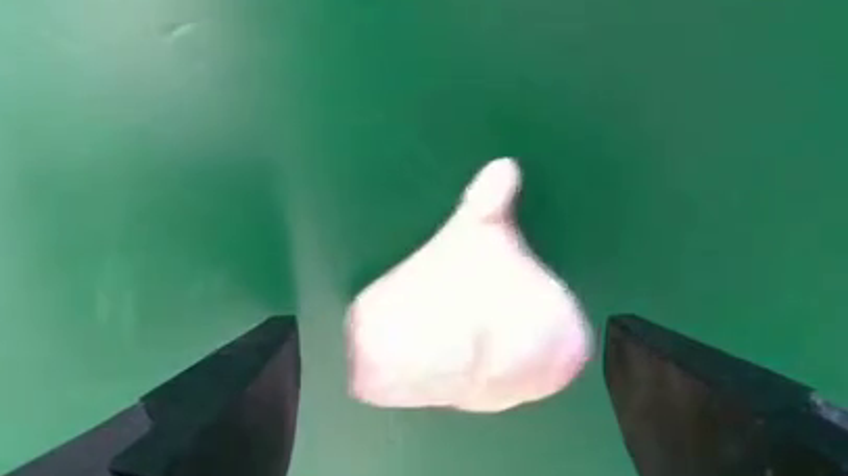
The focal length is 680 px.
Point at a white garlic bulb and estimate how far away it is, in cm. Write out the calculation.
Pixel: (470, 316)
Endpoints: (346, 356), (545, 267)
Apparent span = sqrt((545 - 346)^2 + (356 - 267)^2) = 218 px
True span ≈ 3.5 cm
Distance = focal length * true span / apparent span = 680 * 3.5 / 218 = 10.9 cm
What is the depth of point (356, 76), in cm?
10.4
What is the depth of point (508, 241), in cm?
10.8
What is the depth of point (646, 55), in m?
0.109
